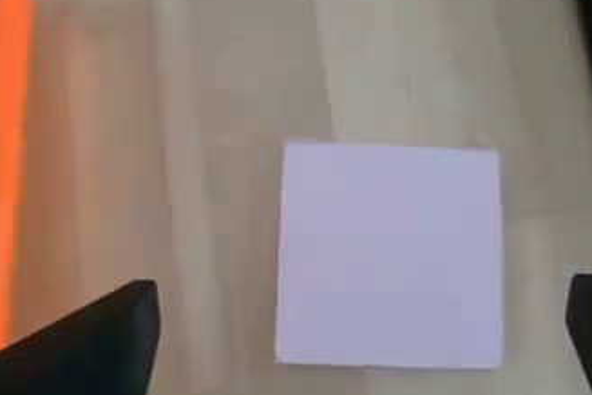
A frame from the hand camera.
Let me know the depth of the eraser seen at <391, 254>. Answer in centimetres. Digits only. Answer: 20.6
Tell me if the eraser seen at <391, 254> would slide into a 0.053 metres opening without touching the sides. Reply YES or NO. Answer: NO
